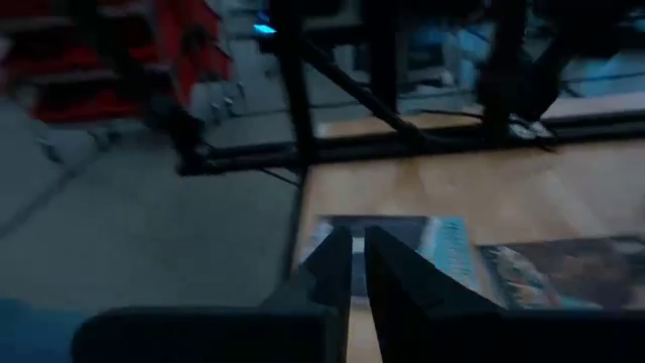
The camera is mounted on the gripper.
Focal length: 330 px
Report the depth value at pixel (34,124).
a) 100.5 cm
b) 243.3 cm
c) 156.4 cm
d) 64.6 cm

b

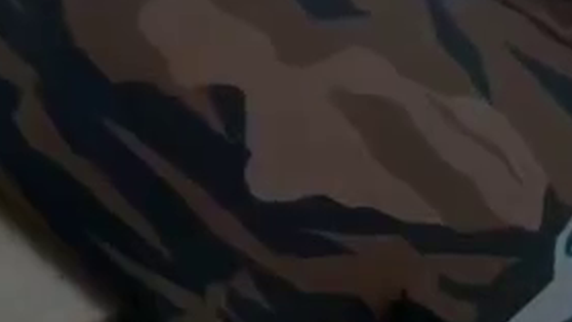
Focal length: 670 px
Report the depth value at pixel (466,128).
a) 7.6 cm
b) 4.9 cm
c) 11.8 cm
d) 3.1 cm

c

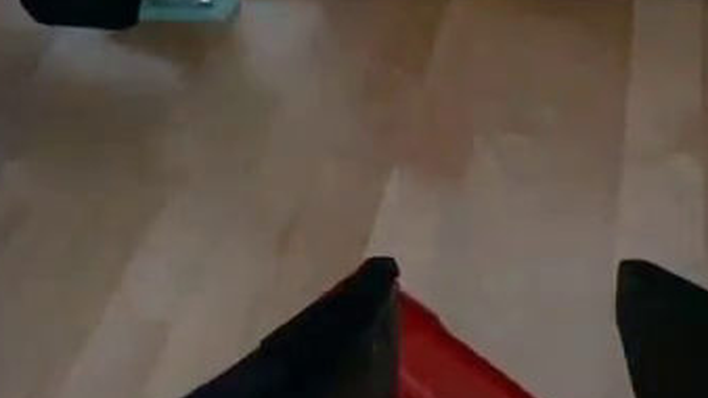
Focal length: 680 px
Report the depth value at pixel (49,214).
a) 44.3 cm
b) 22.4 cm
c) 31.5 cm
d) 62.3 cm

a

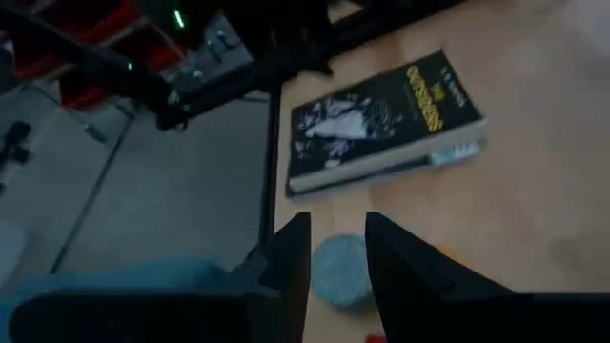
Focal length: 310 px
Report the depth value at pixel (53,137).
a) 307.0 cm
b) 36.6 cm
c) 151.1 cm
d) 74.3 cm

a

